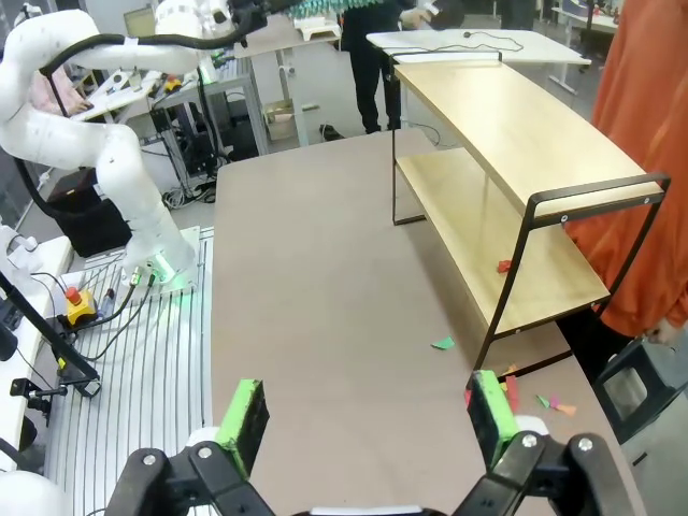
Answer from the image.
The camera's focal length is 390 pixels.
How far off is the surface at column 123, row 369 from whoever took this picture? 79 cm
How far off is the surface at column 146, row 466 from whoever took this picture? 8 cm
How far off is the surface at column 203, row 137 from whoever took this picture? 233 cm
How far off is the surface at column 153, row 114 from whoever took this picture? 200 cm
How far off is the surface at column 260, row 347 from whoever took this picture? 64 cm
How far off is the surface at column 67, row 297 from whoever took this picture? 83 cm
